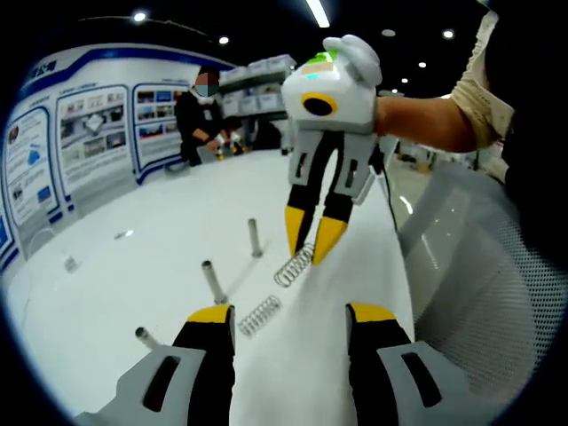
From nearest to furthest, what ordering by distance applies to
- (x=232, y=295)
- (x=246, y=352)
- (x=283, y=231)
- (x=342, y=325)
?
(x=246, y=352)
(x=342, y=325)
(x=232, y=295)
(x=283, y=231)

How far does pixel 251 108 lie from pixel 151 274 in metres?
2.58

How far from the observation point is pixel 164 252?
0.933 feet

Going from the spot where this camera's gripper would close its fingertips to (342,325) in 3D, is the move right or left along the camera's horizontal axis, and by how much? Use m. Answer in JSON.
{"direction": "right", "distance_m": 0.052}

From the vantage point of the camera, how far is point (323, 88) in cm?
10.8

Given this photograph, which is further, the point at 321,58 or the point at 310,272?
the point at 310,272

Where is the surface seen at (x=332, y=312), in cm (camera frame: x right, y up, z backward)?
(4.8, -10.2, -17.9)

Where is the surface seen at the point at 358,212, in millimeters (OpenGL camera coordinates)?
(160, 12, -398)

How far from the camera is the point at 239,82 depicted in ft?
6.98

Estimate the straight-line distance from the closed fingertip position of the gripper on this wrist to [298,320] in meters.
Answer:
0.08

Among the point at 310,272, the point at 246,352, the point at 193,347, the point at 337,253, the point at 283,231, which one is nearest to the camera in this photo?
the point at 193,347

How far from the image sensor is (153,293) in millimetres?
196

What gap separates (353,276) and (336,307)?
0.06 m

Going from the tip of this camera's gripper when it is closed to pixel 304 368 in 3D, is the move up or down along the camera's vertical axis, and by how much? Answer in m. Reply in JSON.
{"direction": "down", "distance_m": 0.072}

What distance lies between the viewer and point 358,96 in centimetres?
11.1

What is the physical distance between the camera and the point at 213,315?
0.09 metres

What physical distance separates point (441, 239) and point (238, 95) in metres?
3.18

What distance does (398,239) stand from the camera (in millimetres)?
306

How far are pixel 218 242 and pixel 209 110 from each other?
1.47 metres

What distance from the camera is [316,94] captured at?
11.2 cm

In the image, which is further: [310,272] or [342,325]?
[310,272]

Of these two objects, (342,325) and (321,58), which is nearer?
(321,58)

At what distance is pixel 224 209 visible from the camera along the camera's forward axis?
1.477ft

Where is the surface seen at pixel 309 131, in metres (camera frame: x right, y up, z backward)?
(0.022, 0.085, -0.173)

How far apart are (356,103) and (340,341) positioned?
0.20m

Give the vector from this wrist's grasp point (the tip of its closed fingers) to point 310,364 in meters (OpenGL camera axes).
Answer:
(0.017, -0.070, -0.012)

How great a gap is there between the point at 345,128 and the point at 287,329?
197 mm
